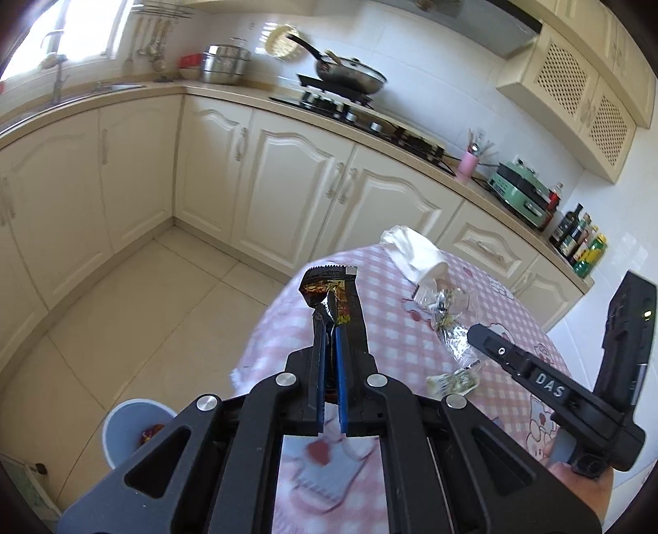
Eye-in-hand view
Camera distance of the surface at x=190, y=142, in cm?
About 92.0 cm

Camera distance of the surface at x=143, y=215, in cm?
About 96.0 cm

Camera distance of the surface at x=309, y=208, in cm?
About 95.0 cm

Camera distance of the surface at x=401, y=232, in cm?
About 34.9 cm

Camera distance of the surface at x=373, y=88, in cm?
About 88.6 cm

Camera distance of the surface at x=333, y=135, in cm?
About 76.7 cm

